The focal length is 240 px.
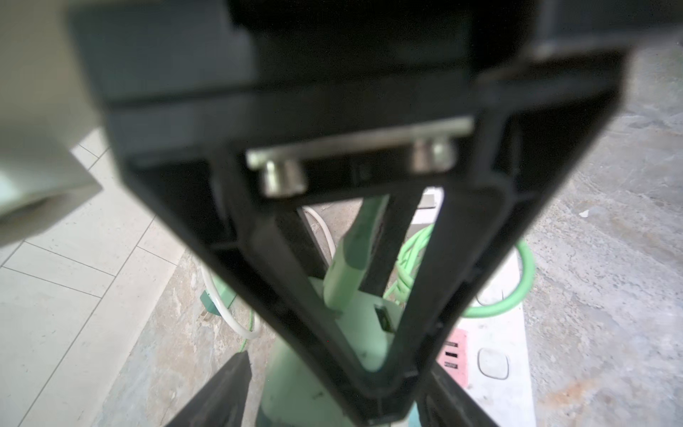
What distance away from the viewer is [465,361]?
0.158 meters

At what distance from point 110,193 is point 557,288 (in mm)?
636

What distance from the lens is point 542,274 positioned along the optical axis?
0.187 m

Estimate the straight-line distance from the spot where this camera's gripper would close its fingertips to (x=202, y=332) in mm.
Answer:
324

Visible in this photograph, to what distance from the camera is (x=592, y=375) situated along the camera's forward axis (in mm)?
148

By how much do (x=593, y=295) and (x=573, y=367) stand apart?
0.050m

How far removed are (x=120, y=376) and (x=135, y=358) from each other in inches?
1.32

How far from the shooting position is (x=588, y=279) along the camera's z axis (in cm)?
17.2

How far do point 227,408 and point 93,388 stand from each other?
0.521 metres

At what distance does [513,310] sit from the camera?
0.160 m

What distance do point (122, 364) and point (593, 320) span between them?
0.637 metres

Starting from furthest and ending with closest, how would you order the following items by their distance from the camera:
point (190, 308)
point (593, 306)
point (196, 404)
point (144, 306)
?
point (144, 306) → point (190, 308) → point (593, 306) → point (196, 404)

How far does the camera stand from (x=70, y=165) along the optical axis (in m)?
0.064

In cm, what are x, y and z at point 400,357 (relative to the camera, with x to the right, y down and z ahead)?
(1.7, 2.9, 5.7)

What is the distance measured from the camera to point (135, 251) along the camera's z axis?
0.461 m

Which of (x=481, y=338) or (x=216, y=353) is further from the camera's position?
(x=216, y=353)

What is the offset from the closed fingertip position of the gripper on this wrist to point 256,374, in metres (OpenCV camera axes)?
(-0.081, 0.102, 0.173)

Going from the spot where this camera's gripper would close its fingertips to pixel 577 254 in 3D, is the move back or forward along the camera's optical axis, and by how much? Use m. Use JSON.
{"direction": "forward", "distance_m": 0.088}

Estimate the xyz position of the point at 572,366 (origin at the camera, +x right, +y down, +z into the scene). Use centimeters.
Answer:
(15.8, 8.4, 15.4)

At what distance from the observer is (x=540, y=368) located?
16.1 cm

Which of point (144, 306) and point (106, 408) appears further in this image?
point (144, 306)

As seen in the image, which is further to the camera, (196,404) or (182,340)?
(182,340)

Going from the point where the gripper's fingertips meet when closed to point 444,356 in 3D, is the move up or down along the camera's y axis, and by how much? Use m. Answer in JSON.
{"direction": "down", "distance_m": 0.032}

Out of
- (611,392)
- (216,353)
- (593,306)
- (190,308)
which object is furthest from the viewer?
(190,308)

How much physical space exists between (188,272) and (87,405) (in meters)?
0.240

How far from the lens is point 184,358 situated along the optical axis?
1.105 ft

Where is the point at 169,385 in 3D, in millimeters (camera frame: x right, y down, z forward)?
(-220, 201, 327)
